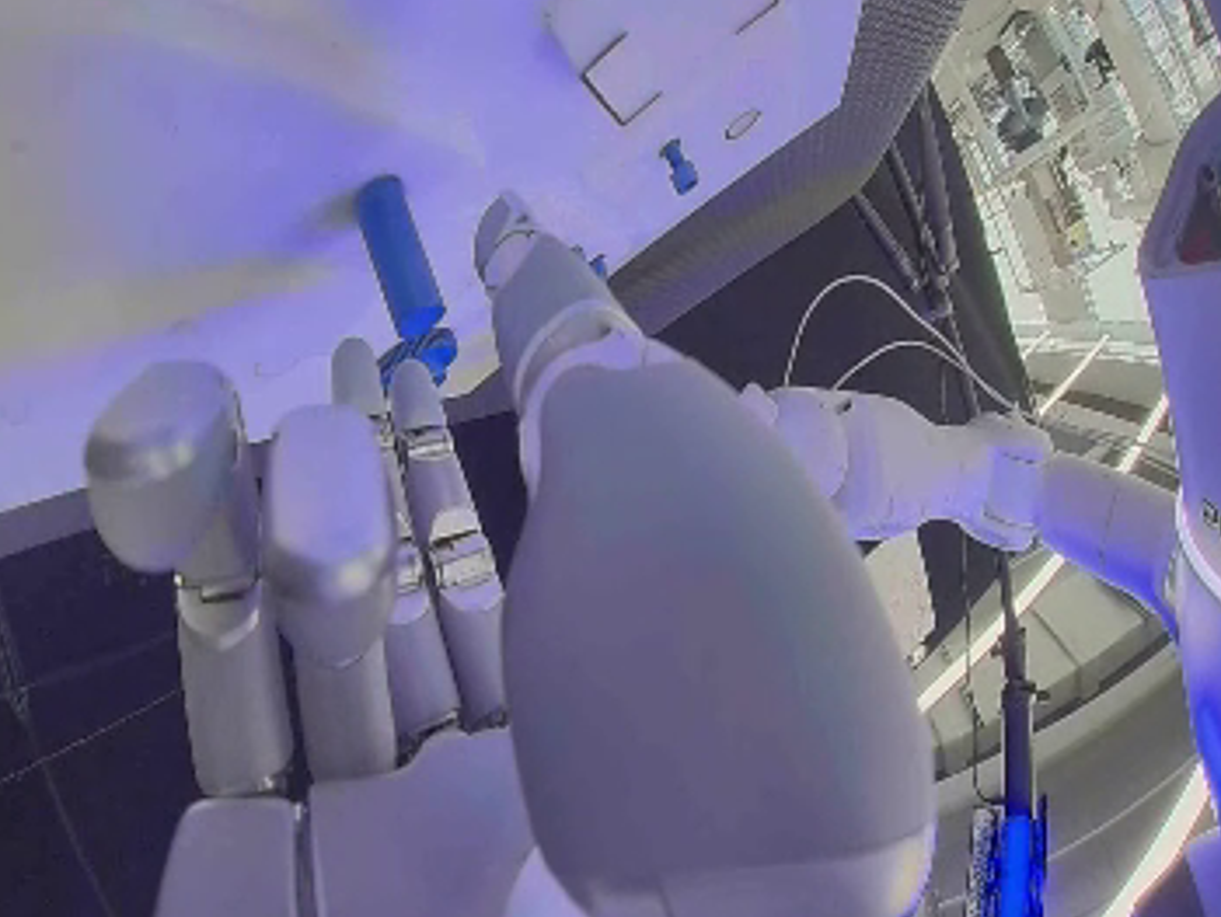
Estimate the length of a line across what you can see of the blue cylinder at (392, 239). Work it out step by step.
Actual span ≈ 4.3 cm
Edge pixels: (373, 183), (424, 332)
Apparent span = √((424 - 373)² + (332 - 183)²) = 157 px
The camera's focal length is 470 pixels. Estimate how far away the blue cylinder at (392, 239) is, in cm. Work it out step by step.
Distance from the camera = focal length · actual span / apparent span = 470 · 4.3 / 157 = 12.9 cm
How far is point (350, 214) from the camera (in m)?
0.14
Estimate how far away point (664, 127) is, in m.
0.20
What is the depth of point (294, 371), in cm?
21.9
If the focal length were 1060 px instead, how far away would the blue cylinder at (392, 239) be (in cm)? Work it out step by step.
Distance from the camera = focal length · actual span / apparent span = 1060 · 4.3 / 157 = 29.0 cm
